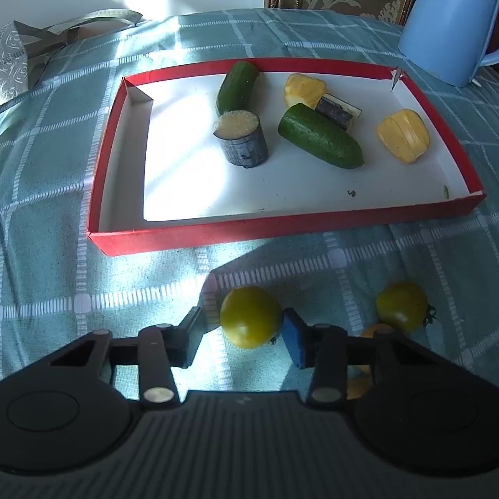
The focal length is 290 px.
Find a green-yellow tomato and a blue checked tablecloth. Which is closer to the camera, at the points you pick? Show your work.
Green-yellow tomato: at (250, 316), depth ≈ 14.6 cm
Blue checked tablecloth: at (444, 268), depth ≈ 19.0 cm
Comparison: 14.6 < 19.0
Closer: green-yellow tomato
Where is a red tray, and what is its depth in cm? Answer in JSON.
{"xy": [283, 230], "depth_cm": 18.1}
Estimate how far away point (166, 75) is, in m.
0.246
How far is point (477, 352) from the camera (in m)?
0.159
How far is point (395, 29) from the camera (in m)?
0.419
